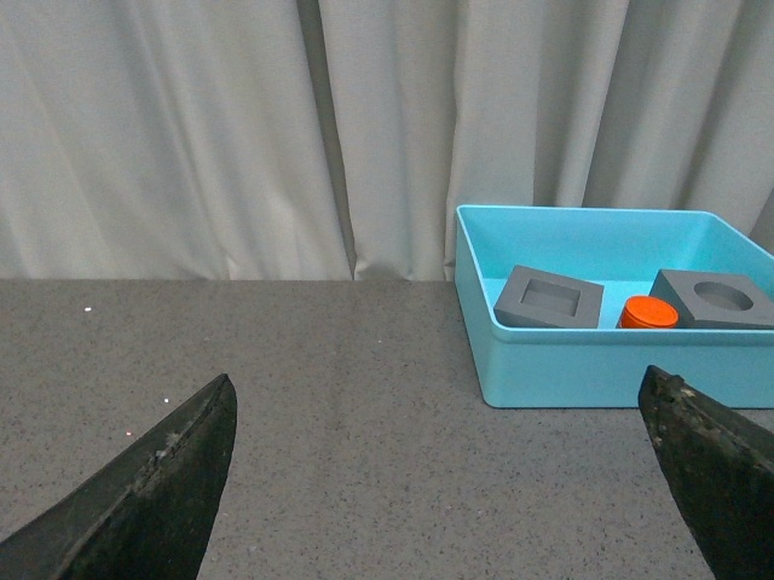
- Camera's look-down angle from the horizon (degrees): 33
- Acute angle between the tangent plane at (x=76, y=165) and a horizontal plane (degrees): 87
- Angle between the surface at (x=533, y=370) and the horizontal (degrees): 82
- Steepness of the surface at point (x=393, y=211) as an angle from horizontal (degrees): 90
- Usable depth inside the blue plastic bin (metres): 0.10
